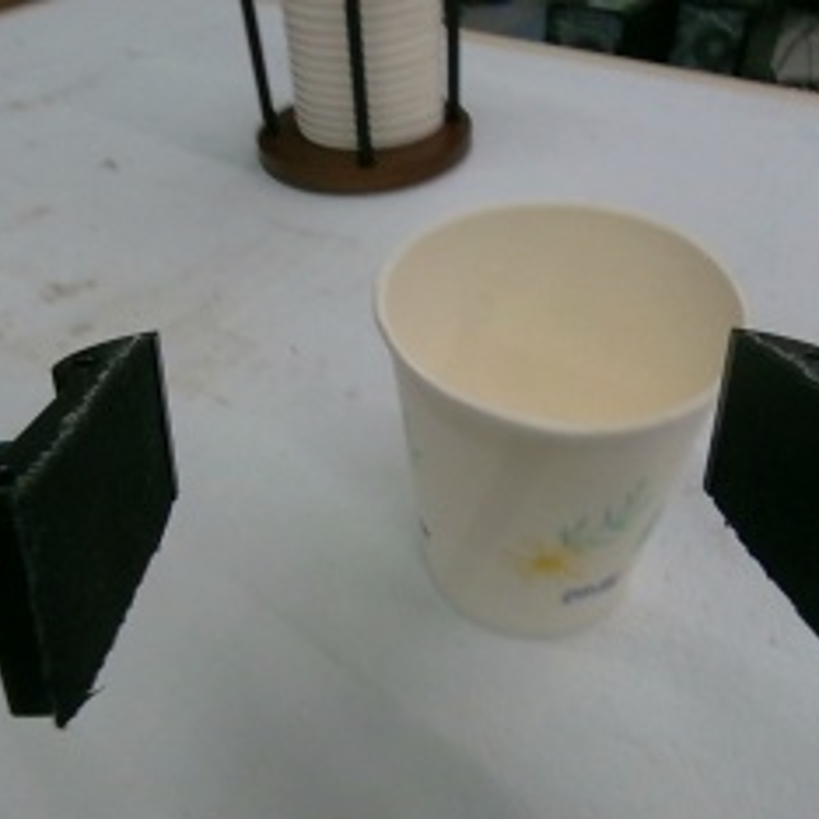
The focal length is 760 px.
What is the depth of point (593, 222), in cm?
16.5
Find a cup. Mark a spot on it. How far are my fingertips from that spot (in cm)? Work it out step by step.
Where the fingertips would meet: at (440, 463), depth ≈ 11.2 cm
Cup: at (558, 313), depth ≈ 17.6 cm
Forward = object depth − fingertip depth = 17.6 − 11.2 = 6.4 cm
Right of the fingertips ≈ 3.2 cm
Down from the fingertips ≈ -3.1 cm
Distance = √(forward² + right² + down²) = √(6.4² + 3.2² + (-3.1)²) = 7.8 cm
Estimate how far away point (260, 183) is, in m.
0.36
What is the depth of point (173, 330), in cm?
27.9
